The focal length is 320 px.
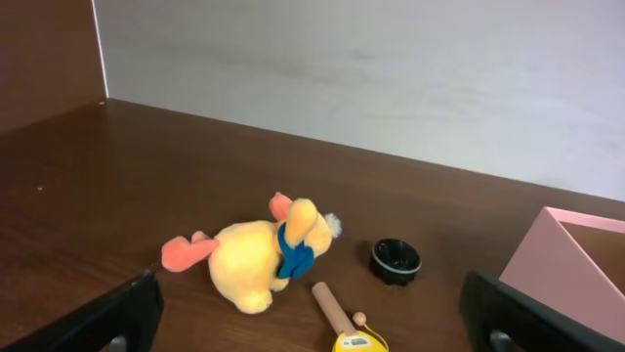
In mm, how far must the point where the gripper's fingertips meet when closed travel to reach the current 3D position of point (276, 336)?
197

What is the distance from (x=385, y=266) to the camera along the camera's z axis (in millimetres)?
324

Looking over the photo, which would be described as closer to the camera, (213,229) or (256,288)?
(256,288)

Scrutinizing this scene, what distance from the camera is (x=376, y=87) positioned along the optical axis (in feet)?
1.866

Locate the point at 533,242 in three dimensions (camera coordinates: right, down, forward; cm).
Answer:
(21.6, 6.4, 30.9)

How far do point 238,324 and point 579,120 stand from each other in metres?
0.619

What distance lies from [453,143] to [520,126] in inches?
4.40

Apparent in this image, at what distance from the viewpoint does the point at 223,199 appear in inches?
16.41

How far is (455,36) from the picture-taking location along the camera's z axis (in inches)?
20.14

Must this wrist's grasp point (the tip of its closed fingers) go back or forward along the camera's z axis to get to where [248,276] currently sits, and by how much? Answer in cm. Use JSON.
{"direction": "forward", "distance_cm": 16.6}

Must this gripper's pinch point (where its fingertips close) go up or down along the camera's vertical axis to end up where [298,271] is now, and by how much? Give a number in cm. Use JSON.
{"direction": "down", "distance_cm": 5.0}

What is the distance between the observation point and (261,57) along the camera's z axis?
58.3 centimetres

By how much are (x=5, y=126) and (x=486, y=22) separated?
0.777m

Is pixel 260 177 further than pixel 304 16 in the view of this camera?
No

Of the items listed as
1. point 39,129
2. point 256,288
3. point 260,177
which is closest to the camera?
point 256,288

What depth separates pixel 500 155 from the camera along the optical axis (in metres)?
0.583

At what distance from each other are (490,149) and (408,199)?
0.225 metres

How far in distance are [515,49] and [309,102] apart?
13.87 inches

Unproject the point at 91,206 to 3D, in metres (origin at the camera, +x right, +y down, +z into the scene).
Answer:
(-0.262, 0.035, 0.370)

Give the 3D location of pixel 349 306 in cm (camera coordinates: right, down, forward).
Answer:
(3.3, 12.2, 29.9)

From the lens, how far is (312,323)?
278mm

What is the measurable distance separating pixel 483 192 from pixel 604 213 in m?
0.207

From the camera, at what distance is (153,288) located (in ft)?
0.303

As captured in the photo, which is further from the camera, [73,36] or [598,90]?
[73,36]

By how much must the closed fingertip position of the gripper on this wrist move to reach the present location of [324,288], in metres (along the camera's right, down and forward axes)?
(0.011, 0.072, 0.203)

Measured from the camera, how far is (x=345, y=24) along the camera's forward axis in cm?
53.4

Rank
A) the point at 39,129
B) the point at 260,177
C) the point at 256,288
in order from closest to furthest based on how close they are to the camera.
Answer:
the point at 256,288
the point at 260,177
the point at 39,129
